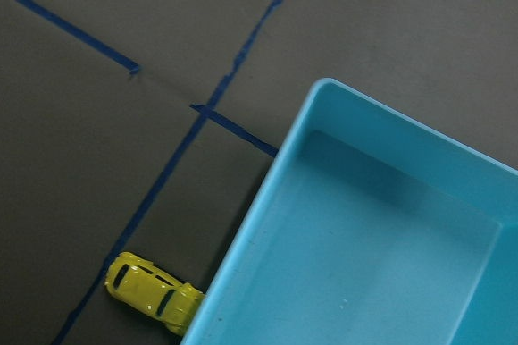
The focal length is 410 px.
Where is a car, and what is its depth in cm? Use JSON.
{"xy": [134, 281], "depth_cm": 39.2}
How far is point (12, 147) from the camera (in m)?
0.448
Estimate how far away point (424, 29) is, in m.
0.449
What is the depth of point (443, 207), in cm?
42.9
